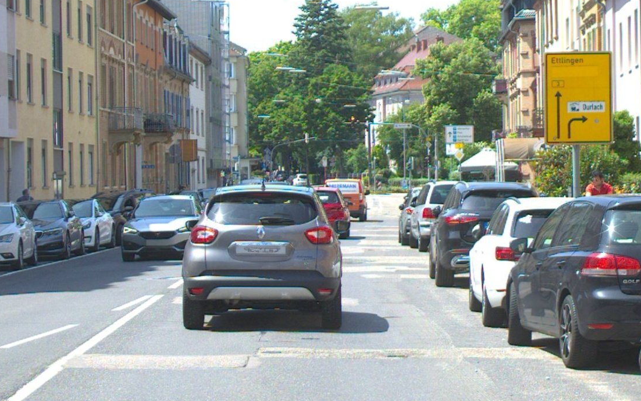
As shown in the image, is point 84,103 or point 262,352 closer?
point 262,352

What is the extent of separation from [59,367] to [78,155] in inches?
2148

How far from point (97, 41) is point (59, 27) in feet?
33.1

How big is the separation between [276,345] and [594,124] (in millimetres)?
24798

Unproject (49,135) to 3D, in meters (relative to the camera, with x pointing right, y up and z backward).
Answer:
(-8.99, 2.12, -65.89)

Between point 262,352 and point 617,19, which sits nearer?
point 262,352

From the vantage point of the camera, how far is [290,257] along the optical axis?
20950mm

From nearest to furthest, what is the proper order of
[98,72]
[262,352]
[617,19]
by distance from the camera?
1. [262,352]
2. [617,19]
3. [98,72]

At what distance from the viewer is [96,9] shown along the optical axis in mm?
76584

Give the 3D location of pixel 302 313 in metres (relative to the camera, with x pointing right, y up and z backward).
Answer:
(-0.19, -1.18, -20.92)

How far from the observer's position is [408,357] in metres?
19.9

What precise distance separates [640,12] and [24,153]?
64.7ft

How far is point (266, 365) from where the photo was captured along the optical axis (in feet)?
60.8

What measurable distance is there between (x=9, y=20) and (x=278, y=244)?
3684cm

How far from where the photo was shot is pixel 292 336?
22337 millimetres

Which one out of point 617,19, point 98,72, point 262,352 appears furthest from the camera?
point 98,72

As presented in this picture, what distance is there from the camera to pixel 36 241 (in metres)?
41.5

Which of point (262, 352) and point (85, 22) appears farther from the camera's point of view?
point (85, 22)

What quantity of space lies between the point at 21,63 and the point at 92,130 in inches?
682

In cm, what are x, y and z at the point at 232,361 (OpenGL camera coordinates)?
(-84, -154, -1911)

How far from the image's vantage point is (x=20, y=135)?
190 ft

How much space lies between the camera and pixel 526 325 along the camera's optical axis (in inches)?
768

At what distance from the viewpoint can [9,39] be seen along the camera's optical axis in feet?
184
